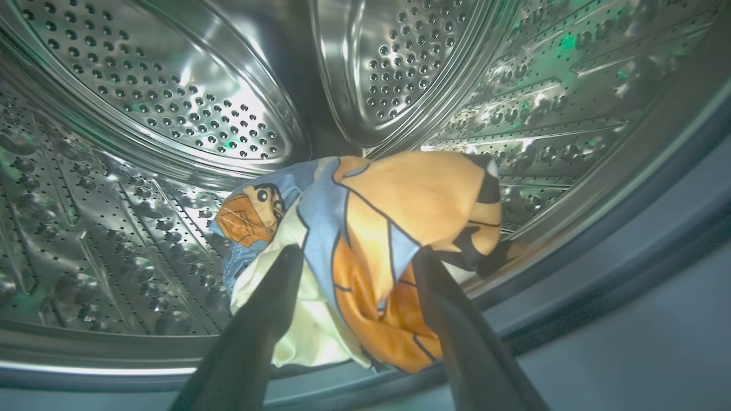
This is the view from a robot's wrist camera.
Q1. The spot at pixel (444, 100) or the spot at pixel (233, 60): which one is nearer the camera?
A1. The spot at pixel (233, 60)

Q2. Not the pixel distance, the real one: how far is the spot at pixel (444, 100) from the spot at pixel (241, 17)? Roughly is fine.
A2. ~22 centimetres

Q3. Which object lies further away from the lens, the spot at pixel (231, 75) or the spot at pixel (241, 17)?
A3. The spot at pixel (231, 75)

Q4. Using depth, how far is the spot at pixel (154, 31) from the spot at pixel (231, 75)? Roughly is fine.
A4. ~7 centimetres

